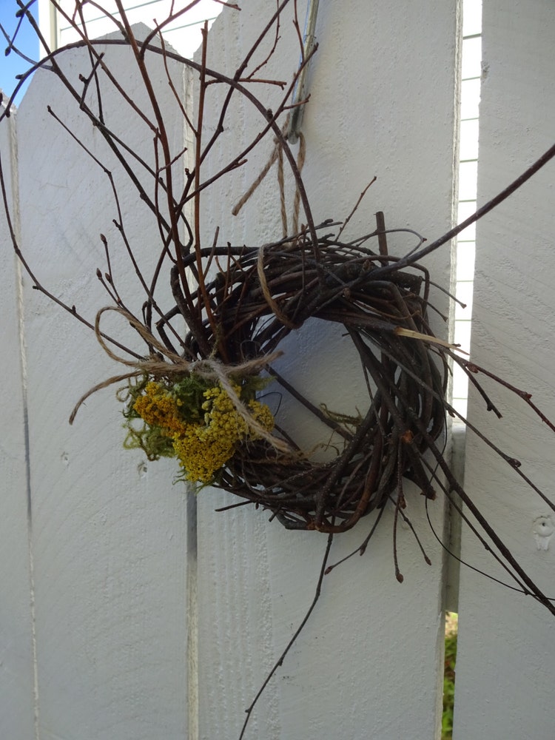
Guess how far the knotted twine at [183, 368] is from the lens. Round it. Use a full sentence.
From the lens, the knotted twine at [183, 368] is about 57 cm away.
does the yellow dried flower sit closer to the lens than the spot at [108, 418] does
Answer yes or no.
yes
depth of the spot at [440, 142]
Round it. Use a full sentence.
The z-distance from the camera to the spot at [440, 142] is 58 cm.
